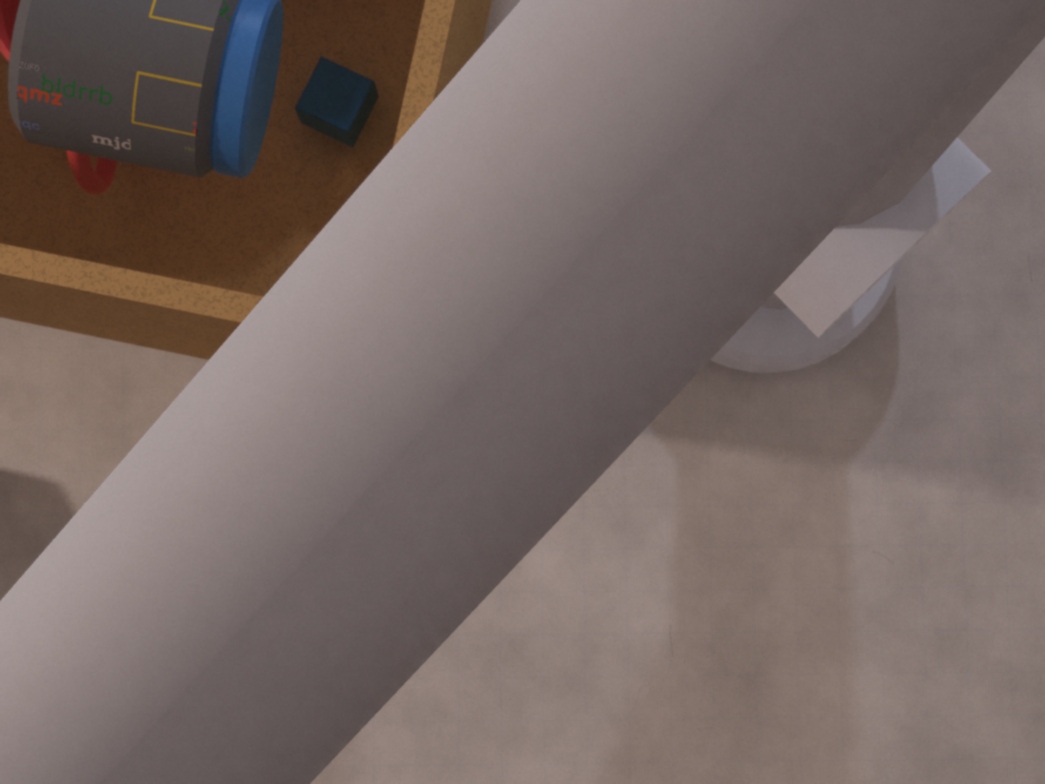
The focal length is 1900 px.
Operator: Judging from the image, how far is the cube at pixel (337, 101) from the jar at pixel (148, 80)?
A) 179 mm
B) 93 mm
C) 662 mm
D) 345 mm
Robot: A)
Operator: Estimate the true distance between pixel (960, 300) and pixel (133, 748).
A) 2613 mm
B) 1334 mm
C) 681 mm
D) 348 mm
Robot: C)
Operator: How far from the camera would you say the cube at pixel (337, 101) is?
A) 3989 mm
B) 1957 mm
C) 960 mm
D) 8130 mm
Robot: C)
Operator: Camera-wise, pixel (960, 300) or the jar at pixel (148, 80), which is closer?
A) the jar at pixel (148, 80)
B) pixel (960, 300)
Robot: A)
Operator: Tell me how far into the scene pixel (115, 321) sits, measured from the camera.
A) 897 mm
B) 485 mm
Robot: A)
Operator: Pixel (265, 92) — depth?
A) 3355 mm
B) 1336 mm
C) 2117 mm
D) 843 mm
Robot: D)
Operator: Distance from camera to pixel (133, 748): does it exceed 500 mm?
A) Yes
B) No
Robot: B)
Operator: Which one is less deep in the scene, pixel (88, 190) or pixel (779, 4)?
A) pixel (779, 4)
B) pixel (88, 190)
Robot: A)
